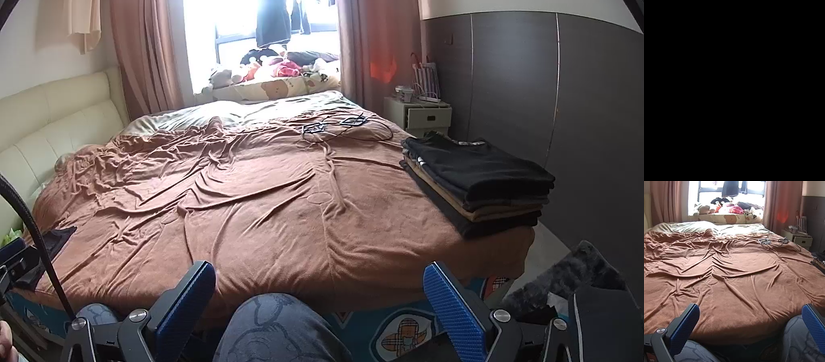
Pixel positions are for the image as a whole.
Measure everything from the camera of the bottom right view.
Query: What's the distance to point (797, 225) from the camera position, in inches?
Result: Roughly 70.5 in.
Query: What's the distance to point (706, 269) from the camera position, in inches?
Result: Roughly 24.6 in.
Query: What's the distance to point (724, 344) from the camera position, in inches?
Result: Roughly 12.6 in.
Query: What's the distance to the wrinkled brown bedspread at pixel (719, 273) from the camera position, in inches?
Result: Roughly 23.0 in.
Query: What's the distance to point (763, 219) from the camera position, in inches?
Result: Roughly 72.6 in.
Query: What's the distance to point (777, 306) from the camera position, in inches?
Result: Roughly 15.1 in.
